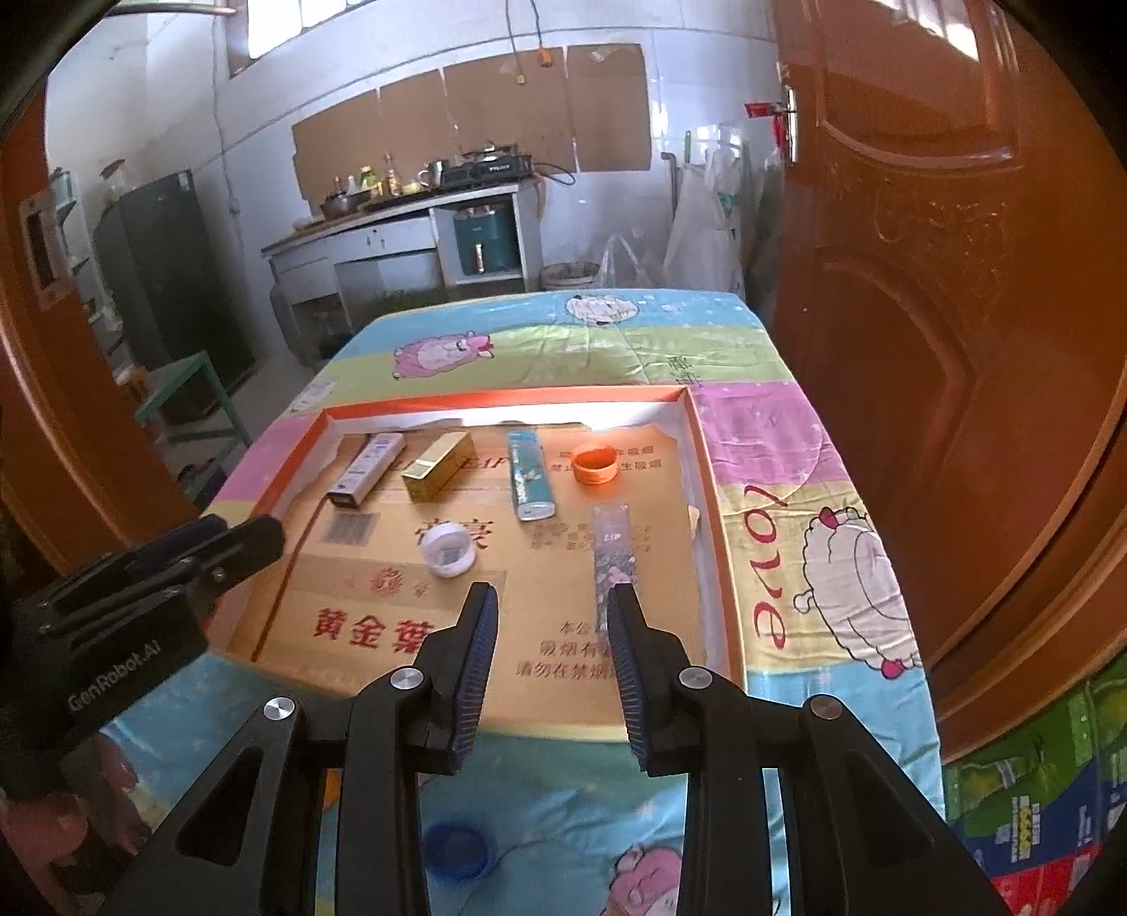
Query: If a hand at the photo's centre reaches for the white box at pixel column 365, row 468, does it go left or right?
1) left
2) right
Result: 1
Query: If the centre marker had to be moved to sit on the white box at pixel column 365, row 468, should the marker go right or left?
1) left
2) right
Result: 1
